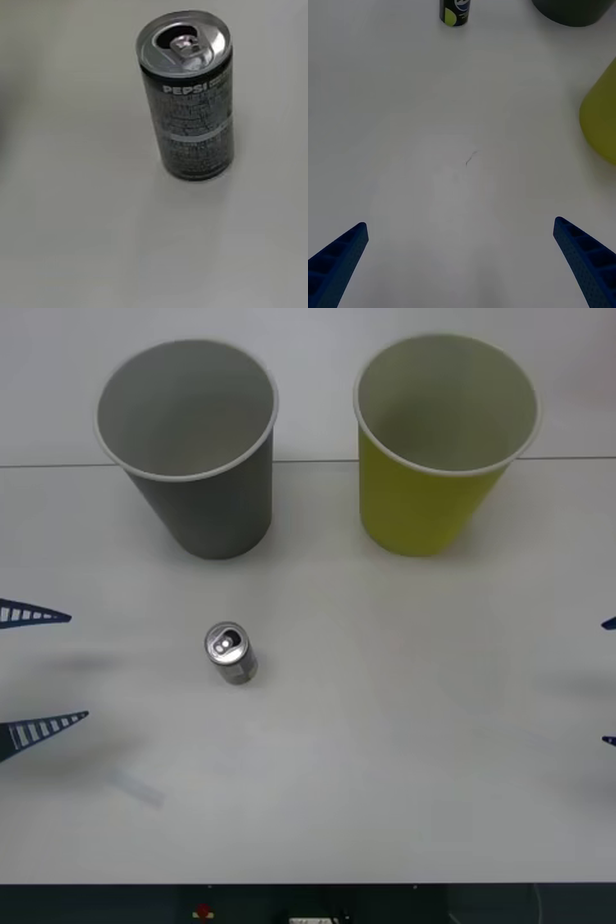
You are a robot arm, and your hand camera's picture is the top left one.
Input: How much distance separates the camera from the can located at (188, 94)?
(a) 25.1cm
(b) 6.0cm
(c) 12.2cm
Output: a
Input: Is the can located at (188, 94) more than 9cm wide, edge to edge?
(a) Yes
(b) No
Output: b
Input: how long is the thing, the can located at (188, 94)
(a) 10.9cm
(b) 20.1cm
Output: a
